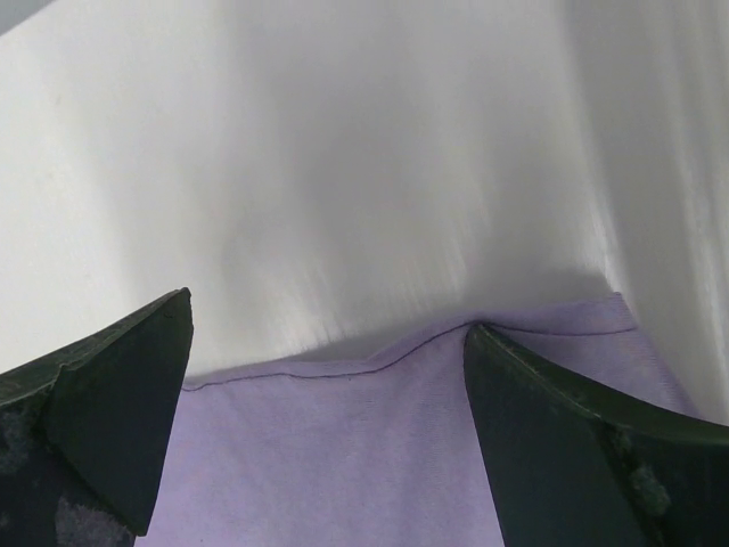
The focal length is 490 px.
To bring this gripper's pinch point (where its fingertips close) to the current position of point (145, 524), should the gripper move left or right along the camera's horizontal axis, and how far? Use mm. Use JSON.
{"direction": "left", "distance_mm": 39}

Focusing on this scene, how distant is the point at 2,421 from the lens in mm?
64

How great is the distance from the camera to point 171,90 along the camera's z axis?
162 mm

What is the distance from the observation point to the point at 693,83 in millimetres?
127

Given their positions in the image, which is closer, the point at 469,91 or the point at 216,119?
the point at 469,91

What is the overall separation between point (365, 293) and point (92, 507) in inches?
3.87

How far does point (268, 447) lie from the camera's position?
189 mm

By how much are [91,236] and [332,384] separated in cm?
11.1

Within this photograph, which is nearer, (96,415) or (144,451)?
(96,415)

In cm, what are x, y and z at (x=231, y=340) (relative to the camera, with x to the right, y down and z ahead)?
(-5.0, 2.5, 18.2)

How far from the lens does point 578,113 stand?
13.4cm

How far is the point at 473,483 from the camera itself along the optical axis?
0.17m

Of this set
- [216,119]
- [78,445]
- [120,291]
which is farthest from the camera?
[120,291]

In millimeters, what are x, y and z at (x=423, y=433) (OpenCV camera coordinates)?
(20, 55, 170)

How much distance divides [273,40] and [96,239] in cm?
10.4

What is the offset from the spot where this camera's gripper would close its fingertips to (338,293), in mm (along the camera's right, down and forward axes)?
(4, -11, 17)

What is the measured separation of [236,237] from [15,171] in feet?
0.34

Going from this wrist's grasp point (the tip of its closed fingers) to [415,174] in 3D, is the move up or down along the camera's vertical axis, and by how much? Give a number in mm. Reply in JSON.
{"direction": "up", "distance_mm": 47}

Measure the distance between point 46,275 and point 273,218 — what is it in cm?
11.1

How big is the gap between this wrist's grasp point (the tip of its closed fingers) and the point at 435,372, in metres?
0.04

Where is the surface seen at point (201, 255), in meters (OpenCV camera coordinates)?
(-0.060, -0.006, 0.176)

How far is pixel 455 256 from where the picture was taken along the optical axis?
152 millimetres

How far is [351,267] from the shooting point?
162 millimetres

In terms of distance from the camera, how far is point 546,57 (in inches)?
5.23

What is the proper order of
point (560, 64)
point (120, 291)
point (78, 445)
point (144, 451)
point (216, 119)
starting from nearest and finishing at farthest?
point (78, 445) → point (144, 451) → point (560, 64) → point (216, 119) → point (120, 291)

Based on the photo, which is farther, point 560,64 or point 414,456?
point 414,456
